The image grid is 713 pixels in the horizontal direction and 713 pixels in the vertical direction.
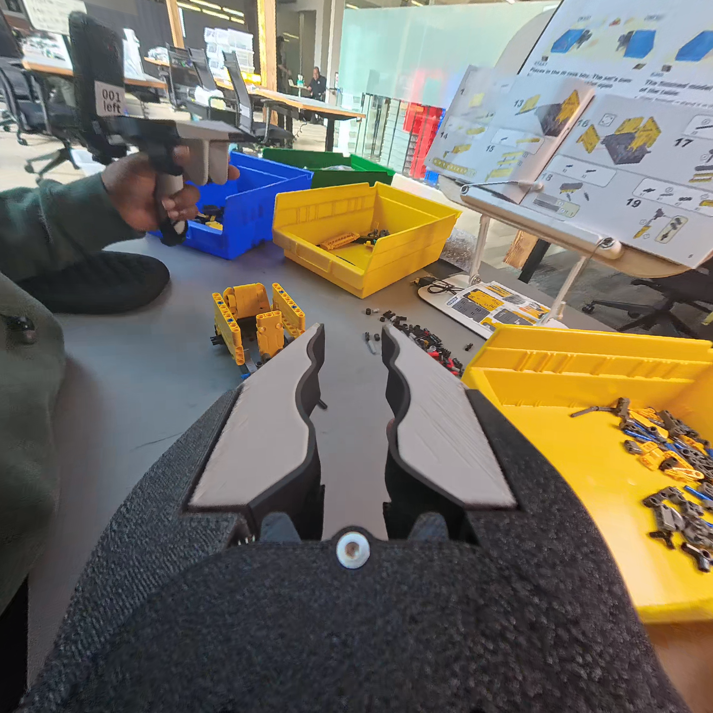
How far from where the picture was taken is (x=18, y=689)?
0.149m

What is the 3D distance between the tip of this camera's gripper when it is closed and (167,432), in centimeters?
21.5

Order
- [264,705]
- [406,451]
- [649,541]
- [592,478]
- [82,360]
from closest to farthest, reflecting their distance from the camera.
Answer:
[264,705] < [406,451] < [649,541] < [592,478] < [82,360]

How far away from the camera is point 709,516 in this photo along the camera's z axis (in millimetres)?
273

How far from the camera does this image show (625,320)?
6.908 ft

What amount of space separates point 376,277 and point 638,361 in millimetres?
333

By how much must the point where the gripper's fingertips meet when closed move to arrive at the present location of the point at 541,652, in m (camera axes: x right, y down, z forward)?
(0.025, 0.055, -0.112)

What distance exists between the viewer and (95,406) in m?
0.270

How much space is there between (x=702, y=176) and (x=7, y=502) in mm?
584

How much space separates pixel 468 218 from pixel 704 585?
146.47 inches

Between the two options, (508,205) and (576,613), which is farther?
(508,205)

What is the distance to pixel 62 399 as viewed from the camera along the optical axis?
271 mm

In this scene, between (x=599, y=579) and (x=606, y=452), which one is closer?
(x=599, y=579)

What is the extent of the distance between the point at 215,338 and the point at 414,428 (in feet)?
1.021

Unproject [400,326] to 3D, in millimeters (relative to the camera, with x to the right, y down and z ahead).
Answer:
(64, -42, 429)

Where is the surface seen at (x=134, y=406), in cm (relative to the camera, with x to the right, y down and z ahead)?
(-20.6, 4.6, 27.7)

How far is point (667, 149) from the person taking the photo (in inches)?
11.69

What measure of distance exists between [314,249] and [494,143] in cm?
28.2

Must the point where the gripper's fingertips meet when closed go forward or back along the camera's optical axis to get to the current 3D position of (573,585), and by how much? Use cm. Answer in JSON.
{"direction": "back", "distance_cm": 10.2}

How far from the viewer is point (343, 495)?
244 millimetres

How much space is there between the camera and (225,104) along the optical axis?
6.953 feet

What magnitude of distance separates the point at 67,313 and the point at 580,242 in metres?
0.599

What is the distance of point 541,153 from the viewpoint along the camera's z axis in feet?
1.175

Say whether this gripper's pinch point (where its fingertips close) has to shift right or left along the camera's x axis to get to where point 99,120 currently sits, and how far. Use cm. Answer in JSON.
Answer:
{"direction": "left", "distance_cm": 27.7}

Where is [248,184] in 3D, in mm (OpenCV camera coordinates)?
(-252, -402, 699)

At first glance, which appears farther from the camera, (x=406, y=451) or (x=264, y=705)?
(x=406, y=451)

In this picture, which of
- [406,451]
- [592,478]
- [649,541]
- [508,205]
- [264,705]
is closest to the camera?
[264,705]
